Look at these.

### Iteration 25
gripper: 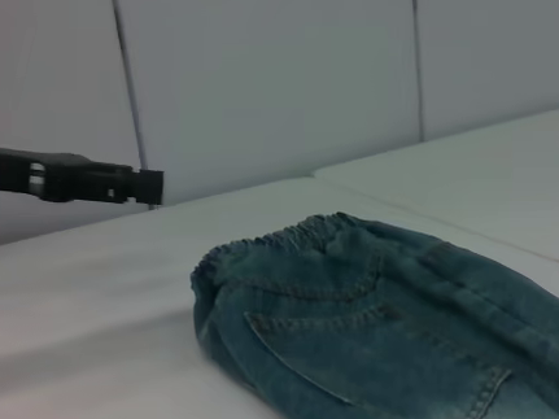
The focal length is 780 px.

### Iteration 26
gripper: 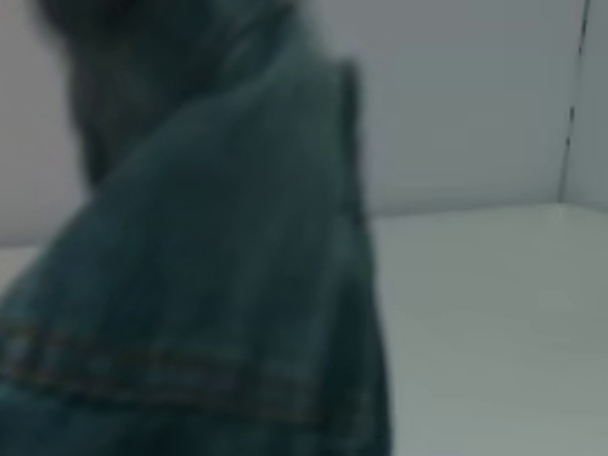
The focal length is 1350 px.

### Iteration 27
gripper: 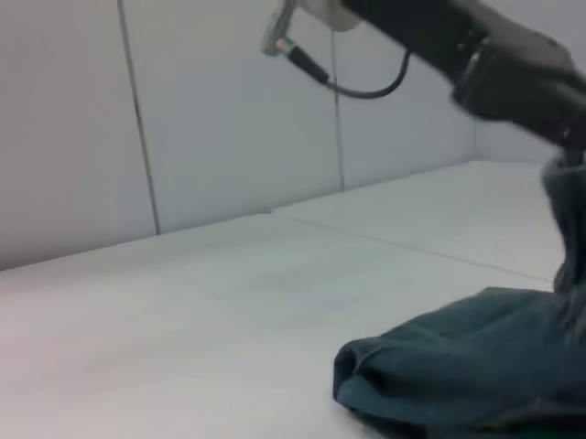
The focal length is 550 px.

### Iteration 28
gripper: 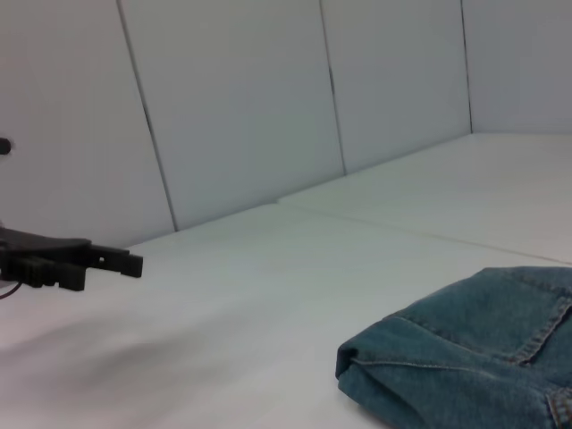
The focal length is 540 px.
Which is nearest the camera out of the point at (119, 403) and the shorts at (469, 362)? the shorts at (469, 362)
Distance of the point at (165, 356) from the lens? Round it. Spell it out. fifty-two centimetres
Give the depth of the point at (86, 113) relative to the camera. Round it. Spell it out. eighty-six centimetres
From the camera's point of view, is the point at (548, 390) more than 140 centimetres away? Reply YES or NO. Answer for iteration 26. NO
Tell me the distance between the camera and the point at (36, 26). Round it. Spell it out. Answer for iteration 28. eighty-one centimetres
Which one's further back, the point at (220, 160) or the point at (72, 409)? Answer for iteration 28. the point at (220, 160)
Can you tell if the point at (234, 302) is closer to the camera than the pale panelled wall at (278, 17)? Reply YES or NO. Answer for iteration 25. YES
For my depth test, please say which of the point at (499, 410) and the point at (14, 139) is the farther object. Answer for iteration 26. the point at (14, 139)
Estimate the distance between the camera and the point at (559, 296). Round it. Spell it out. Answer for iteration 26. eighty-six centimetres
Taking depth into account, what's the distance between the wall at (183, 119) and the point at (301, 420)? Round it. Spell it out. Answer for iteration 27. sixty-five centimetres
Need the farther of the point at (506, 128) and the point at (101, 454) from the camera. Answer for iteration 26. the point at (506, 128)
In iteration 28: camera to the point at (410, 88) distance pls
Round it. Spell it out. one hundred twenty centimetres
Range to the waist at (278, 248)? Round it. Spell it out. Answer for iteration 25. sixty centimetres
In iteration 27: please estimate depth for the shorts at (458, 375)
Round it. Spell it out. thirty-five centimetres
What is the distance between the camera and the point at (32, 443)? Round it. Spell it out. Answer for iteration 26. thirty-two centimetres
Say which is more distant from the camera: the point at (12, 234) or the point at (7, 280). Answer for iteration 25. the point at (12, 234)
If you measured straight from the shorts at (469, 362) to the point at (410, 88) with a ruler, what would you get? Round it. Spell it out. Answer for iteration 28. ninety-three centimetres
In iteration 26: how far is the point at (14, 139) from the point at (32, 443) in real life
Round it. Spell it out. fifty-four centimetres
